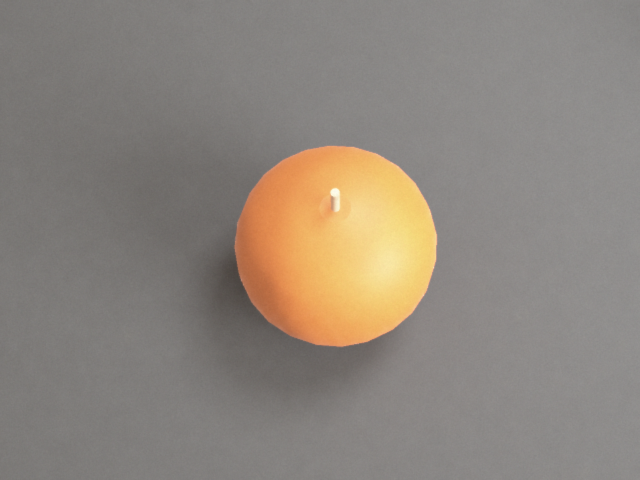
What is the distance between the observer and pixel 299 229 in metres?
0.255

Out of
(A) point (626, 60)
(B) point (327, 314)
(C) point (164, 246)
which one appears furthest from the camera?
(A) point (626, 60)

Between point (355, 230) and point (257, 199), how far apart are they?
0.033 metres

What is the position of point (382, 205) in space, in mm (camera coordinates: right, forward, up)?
(18, 258, 10)

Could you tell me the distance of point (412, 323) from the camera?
0.303 metres

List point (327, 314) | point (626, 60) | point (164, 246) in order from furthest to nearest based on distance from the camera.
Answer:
point (626, 60)
point (164, 246)
point (327, 314)

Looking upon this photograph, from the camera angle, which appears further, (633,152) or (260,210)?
(633,152)

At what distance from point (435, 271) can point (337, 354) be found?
0.147 feet

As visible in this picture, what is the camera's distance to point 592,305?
0.997 ft

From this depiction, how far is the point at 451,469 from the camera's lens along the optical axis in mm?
284

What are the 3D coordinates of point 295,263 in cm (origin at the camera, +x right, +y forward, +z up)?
(-0.7, 25.5, -0.7)

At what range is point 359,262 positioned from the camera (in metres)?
0.253

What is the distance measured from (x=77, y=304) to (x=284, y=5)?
5.56 inches

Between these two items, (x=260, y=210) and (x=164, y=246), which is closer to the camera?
(x=260, y=210)

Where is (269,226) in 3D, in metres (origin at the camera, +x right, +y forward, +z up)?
(-0.015, 0.259, 0.004)

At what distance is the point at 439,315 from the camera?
0.303 m

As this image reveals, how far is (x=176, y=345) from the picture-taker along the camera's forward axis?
301 millimetres

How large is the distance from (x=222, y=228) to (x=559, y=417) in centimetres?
13.0

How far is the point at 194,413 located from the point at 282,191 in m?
0.083

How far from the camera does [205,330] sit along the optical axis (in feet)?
0.994

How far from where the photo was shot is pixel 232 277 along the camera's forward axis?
31.0 cm

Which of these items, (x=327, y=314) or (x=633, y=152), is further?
(x=633, y=152)
